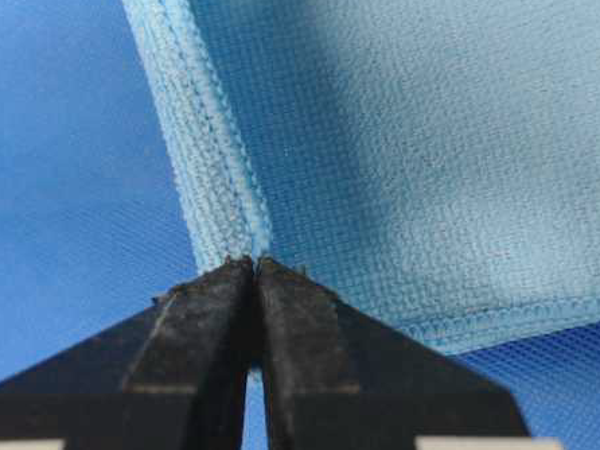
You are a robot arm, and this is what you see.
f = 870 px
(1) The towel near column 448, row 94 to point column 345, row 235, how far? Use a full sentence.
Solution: The real-world distance between the towel near column 448, row 94 and point column 345, row 235 is approximately 3.7 cm.
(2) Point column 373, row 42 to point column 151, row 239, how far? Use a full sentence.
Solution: The real-world distance between point column 373, row 42 and point column 151, row 239 is approximately 6.6 cm.
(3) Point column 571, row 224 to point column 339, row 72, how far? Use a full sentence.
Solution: The real-world distance between point column 571, row 224 and point column 339, row 72 is approximately 5.8 cm.
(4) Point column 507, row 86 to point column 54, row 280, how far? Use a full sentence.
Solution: The real-world distance between point column 507, row 86 and point column 54, row 280 is approximately 11.2 cm.
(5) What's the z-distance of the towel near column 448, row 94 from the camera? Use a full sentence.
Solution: In this image, the depth of the towel near column 448, row 94 is roughly 18.6 cm.
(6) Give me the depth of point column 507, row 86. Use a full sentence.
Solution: From the lens, point column 507, row 86 is about 18.6 cm away.
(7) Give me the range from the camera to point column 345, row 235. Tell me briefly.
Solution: Point column 345, row 235 sits 18.5 cm from the camera.
